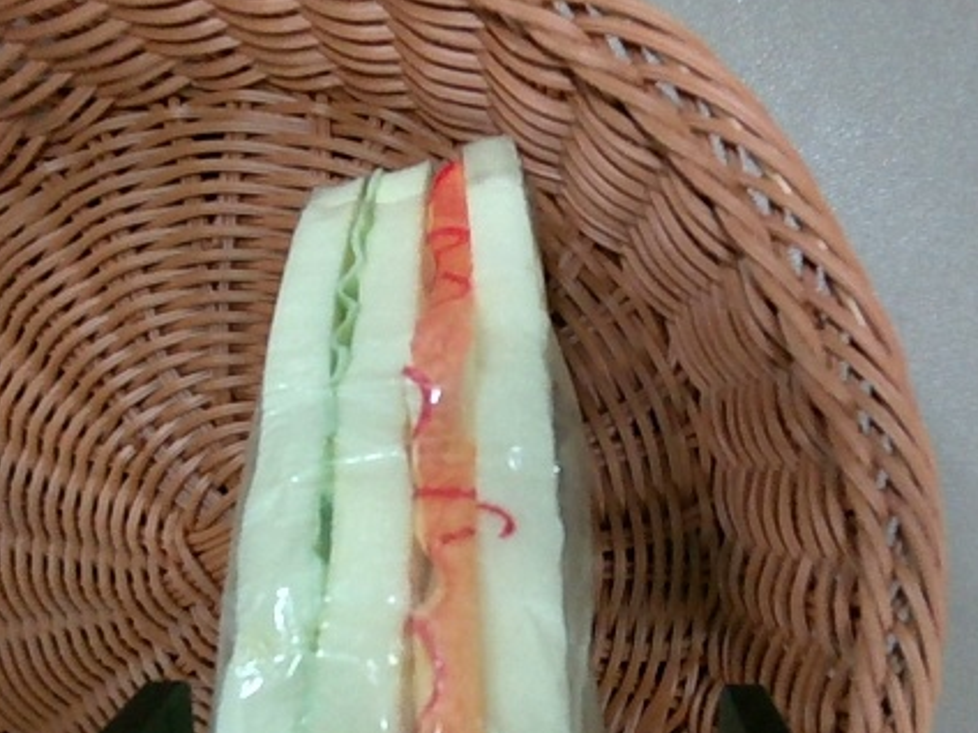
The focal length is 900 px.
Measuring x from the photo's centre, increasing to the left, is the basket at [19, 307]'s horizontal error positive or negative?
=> positive
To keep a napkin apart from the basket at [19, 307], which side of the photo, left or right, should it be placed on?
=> right
